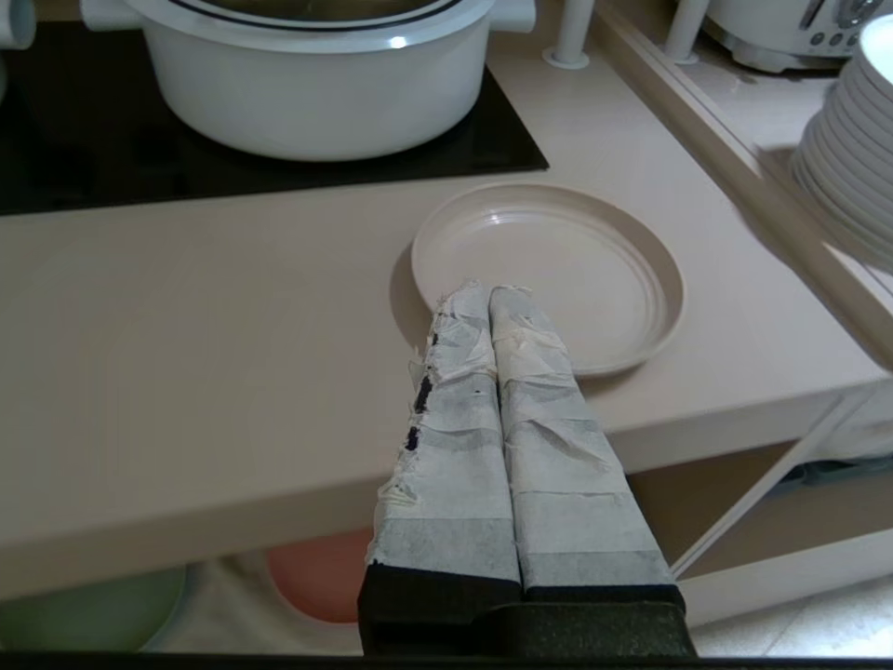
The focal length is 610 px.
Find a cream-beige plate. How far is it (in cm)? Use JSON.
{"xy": [533, 235], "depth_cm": 50.2}
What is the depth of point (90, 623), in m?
0.672
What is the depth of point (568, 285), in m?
0.467
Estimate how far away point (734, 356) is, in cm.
43.6
